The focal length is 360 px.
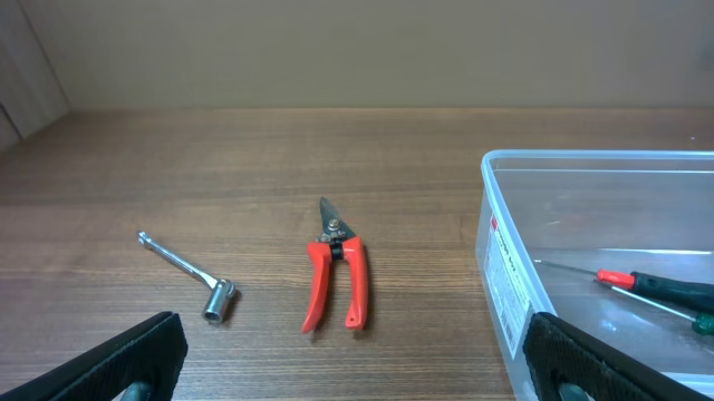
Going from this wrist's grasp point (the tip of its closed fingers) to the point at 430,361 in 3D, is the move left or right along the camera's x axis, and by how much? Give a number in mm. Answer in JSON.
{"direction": "right", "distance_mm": 51}

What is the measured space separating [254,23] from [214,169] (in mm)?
248

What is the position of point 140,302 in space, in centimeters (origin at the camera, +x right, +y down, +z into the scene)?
(-18.4, 8.5, 30.3)

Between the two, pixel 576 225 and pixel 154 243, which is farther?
pixel 154 243

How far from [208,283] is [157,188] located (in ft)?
0.633

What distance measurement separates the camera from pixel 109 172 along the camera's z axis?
0.474m

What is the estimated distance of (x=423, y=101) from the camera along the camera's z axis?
61.2 centimetres

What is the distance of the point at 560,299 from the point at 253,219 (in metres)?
0.297

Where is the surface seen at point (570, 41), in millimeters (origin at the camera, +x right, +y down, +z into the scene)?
(320, -242, 541)

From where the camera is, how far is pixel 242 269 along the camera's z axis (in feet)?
1.082

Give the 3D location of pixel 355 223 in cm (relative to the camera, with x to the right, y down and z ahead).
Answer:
(-0.4, 2.2, 37.7)

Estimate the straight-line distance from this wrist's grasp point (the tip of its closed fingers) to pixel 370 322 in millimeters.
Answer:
196

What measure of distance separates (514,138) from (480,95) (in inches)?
4.85

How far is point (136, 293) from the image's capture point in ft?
1.018

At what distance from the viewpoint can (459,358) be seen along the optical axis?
25.6 centimetres

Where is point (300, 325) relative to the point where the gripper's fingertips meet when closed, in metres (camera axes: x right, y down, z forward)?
(-0.044, 0.063, 0.186)

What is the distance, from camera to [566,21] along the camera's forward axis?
1.722 feet

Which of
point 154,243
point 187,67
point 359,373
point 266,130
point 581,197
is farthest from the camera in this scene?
point 187,67

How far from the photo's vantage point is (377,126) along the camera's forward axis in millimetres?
557

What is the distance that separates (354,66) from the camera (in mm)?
583

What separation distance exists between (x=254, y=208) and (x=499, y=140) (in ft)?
1.132

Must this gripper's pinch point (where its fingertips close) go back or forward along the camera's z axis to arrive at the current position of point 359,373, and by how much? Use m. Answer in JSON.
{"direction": "forward", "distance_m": 0.154}

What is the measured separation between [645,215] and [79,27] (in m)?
0.792

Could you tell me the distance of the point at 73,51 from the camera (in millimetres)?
592

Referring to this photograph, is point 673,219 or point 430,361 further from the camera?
point 673,219

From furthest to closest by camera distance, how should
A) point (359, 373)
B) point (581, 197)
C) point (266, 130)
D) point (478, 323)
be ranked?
1. point (266, 130)
2. point (581, 197)
3. point (478, 323)
4. point (359, 373)

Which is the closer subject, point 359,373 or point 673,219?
point 359,373
